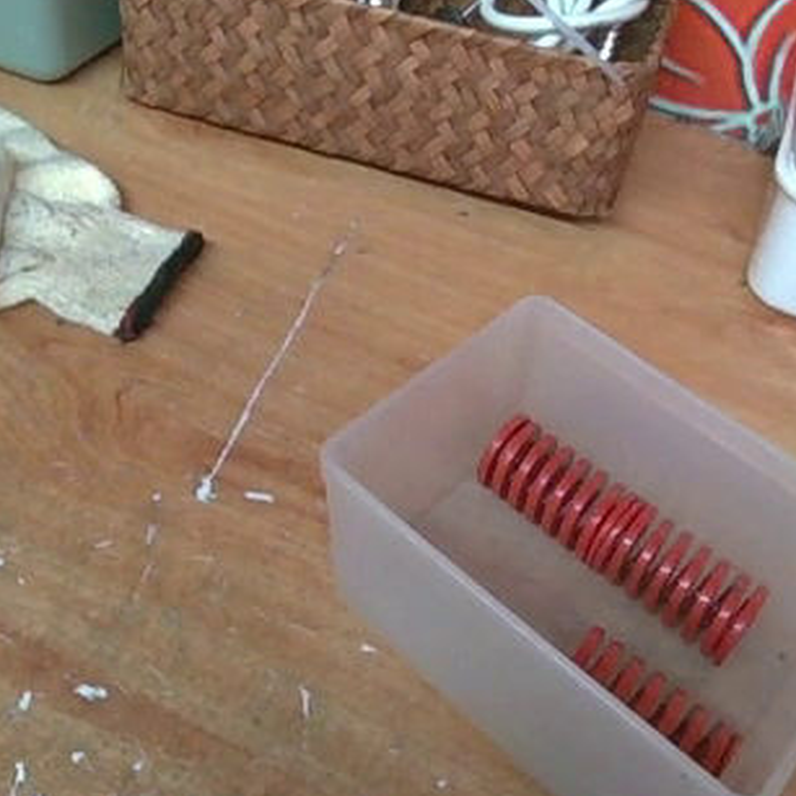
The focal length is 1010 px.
Camera distance of the worn glove @ column 84, row 257, in m? Maybe 0.419 m.
I want to know how far the longer red spring @ column 610, row 527 is from the camera. Answer in m. That's 0.330 m.
How wide is the longer red spring @ column 610, row 527, for grasping purposes, in m? Approximately 0.028 m.
How long is it, the longer red spring @ column 610, row 527, in m? 0.100 m or so.
